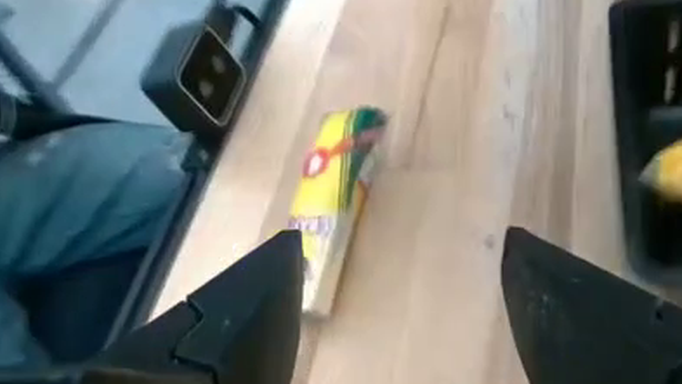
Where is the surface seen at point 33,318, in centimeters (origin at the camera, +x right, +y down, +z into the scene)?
(-38.9, 16.0, 72.2)

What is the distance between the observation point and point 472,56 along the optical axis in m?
0.29

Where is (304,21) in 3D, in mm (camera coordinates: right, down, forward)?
(-23, -109, 354)

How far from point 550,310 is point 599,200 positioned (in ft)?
0.51

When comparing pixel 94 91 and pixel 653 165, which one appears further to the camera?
pixel 94 91

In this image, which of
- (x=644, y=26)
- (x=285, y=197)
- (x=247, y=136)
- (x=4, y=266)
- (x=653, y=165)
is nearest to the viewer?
(x=653, y=165)

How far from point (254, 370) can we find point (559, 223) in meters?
0.18

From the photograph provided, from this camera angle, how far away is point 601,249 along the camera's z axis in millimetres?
212

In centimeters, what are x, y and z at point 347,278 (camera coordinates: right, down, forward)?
(0.3, 3.7, 24.6)

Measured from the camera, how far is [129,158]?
0.71 meters

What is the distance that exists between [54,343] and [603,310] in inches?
29.26

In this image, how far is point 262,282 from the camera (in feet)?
0.27

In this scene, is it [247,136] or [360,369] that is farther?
[247,136]

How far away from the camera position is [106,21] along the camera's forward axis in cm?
212.9

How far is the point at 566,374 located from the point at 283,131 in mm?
242

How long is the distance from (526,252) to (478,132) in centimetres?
17.3

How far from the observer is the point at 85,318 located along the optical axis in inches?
27.28

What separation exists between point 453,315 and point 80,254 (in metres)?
0.61

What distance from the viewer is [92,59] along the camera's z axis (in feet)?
6.59

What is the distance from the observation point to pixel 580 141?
0.24 meters

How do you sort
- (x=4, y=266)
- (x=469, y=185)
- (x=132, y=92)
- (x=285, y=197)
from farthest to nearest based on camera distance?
(x=132, y=92) → (x=4, y=266) → (x=285, y=197) → (x=469, y=185)

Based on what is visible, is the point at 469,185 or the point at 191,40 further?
the point at 191,40

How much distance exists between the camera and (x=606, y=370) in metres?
0.07
